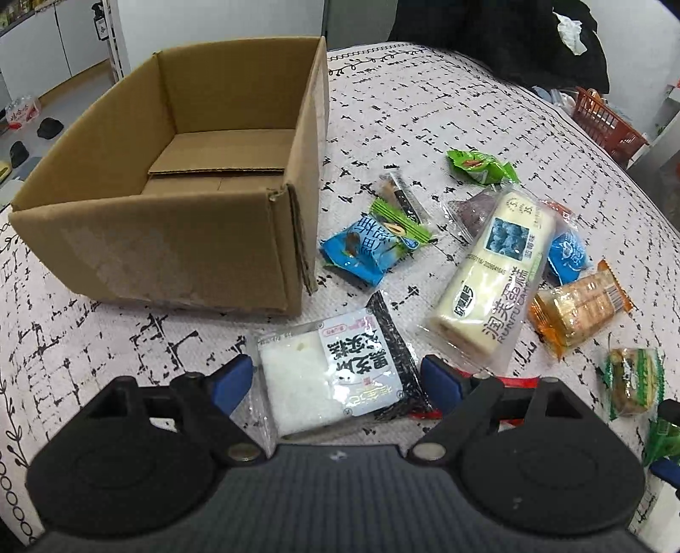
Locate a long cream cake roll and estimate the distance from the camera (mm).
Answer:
(489, 277), 163 mm

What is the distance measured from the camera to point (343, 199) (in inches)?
8.99

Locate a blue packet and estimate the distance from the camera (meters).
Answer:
[366, 247], 0.184 meters

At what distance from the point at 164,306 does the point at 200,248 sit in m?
0.089

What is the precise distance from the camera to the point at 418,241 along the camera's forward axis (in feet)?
0.624

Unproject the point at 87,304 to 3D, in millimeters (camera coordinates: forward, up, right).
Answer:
(170, -15, -175)

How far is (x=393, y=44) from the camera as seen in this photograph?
0.412 metres

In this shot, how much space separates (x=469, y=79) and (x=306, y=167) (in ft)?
1.363

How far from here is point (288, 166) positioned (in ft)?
0.329

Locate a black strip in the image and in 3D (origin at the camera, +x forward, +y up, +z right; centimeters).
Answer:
(394, 342), at (14.6, -2.7, 2.7)

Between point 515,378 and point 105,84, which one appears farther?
point 105,84

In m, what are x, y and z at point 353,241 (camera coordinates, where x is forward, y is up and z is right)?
(0.190, 0.026, 0.010)

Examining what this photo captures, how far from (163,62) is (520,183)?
0.348 metres

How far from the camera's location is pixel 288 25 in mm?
1052

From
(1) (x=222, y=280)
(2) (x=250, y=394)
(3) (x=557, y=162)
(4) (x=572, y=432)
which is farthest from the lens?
(3) (x=557, y=162)

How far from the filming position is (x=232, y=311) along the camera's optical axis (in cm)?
17.5

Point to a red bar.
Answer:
[514,383]

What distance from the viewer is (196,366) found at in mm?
157

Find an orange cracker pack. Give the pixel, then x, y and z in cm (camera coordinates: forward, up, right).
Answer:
(574, 311), at (15.8, -1.7, 15.1)

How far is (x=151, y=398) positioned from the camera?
80mm

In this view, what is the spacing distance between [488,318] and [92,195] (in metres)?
0.253

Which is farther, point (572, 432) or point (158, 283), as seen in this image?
point (158, 283)
